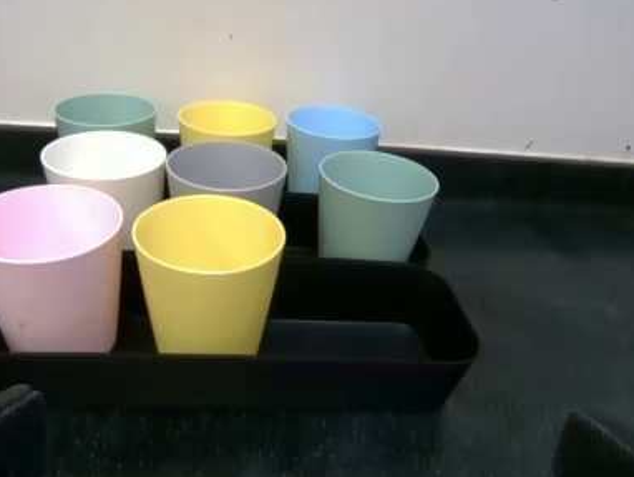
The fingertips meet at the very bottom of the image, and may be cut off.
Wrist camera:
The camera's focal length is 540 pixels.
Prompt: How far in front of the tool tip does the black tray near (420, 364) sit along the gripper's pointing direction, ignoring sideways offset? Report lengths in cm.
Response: 16.6 cm

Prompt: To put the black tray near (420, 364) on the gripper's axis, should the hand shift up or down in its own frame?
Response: Down

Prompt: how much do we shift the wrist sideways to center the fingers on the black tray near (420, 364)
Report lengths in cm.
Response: Right by 6.7 cm

